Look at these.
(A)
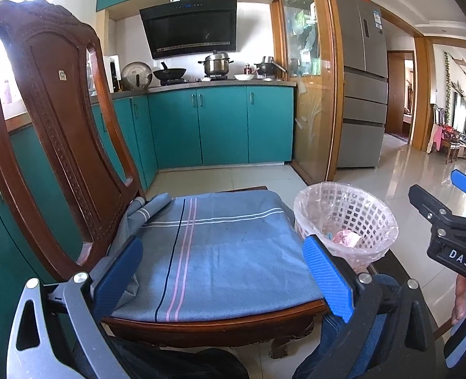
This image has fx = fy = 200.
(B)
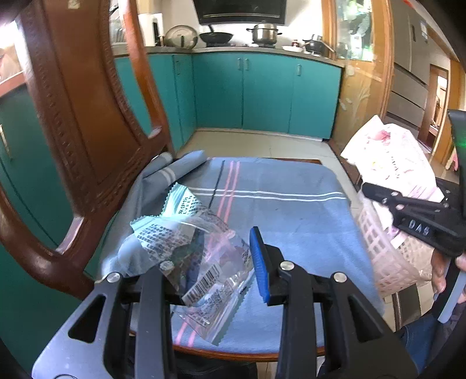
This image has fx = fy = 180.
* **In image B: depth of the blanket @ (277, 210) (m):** 0.30
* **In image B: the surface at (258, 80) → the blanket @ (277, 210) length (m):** 1.32
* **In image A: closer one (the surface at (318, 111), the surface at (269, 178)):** surface at (318, 111)
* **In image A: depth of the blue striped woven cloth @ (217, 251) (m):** 0.40
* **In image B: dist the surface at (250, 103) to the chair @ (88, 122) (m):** 1.42
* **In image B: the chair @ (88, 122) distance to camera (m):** 0.18
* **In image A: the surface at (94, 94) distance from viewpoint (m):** 0.81
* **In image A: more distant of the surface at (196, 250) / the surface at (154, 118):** surface at (154, 118)
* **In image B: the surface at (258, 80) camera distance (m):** 1.24
